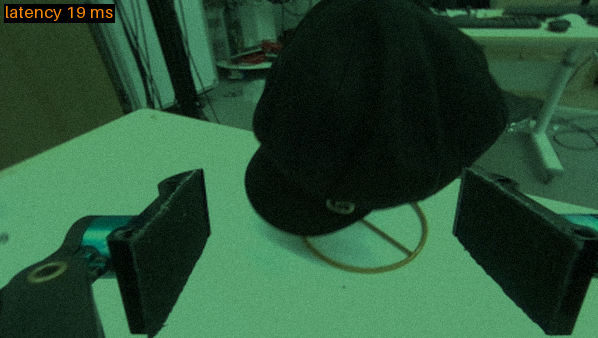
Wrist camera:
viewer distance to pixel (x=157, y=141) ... 0.61 m
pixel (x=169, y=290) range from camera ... 0.07 m
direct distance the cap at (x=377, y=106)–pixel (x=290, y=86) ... 0.07 m
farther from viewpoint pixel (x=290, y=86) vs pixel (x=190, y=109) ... Pixel (x=190, y=109)
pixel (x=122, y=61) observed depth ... 1.83 m
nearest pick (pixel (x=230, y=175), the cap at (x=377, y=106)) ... The cap at (x=377, y=106)
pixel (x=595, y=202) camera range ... 1.27 m
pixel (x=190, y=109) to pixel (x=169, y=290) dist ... 1.58 m
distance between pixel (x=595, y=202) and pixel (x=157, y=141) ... 1.66 m
